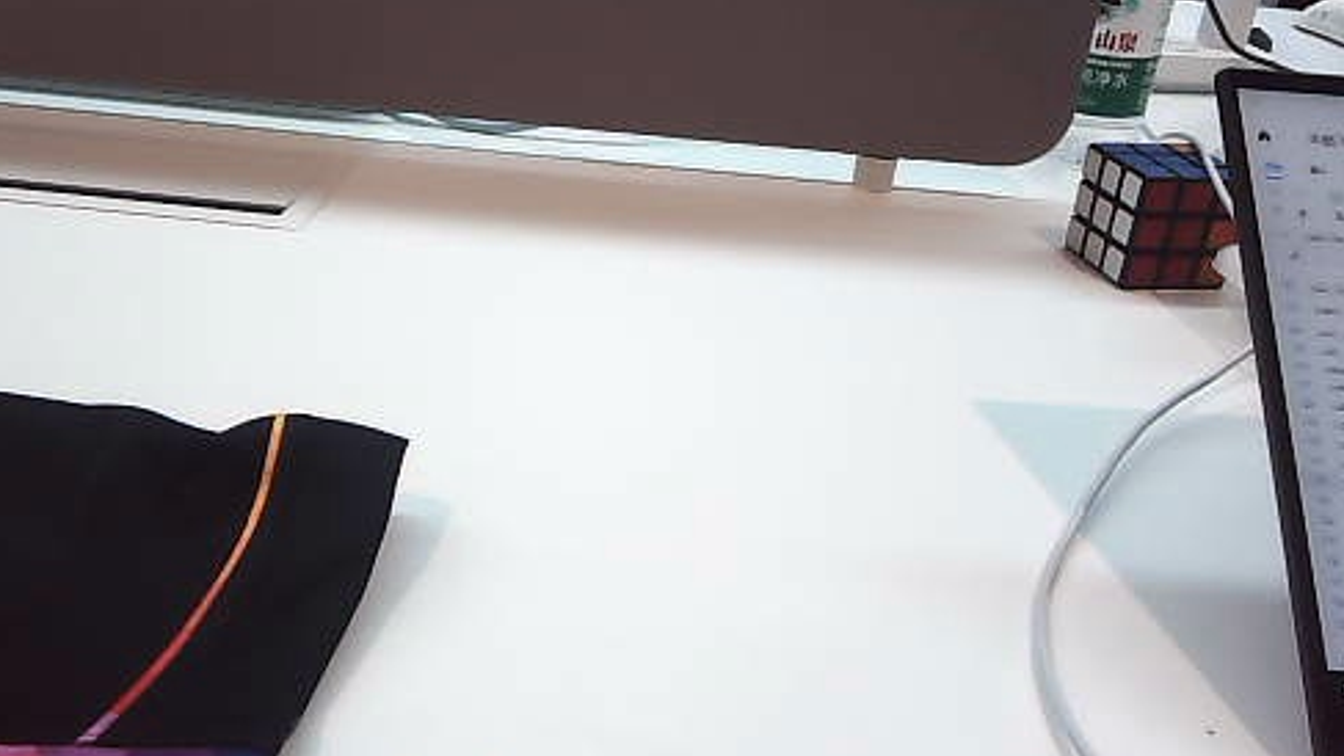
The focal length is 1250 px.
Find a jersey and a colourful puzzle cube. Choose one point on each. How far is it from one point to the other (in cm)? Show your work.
Jersey: pixel (12, 641), depth ≈ 33.8 cm
Colourful puzzle cube: pixel (1152, 222), depth ≈ 62.2 cm
Difference in the image plane ≈ 45.7 cm
Depth difference = 62.2 - 33.8 = 28.4 cm
Distance = √(difference in the image plane² + depth difference²) = √(45.7² + 28.4²) = 53.8 cm
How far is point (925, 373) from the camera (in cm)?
53.6
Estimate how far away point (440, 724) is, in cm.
33.2
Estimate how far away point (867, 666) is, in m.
0.364
